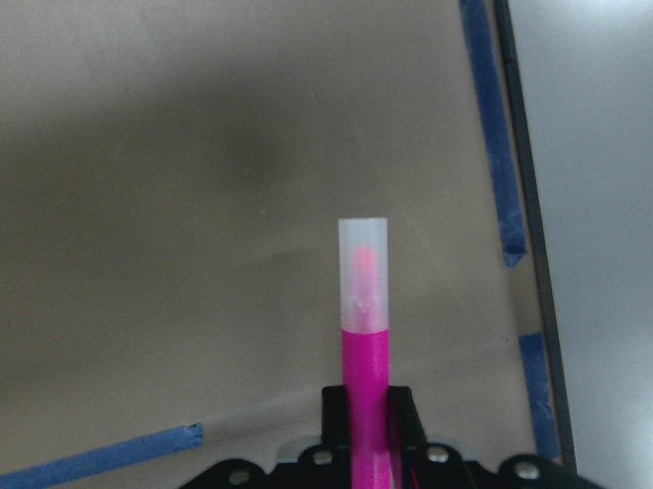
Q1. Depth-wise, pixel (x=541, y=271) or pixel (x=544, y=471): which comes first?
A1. Pretty sure it's pixel (x=544, y=471).

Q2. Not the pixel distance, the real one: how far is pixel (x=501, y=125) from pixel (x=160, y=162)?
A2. roughly 126 millimetres

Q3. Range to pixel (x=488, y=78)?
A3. It's roughly 176 millimetres from the lens.

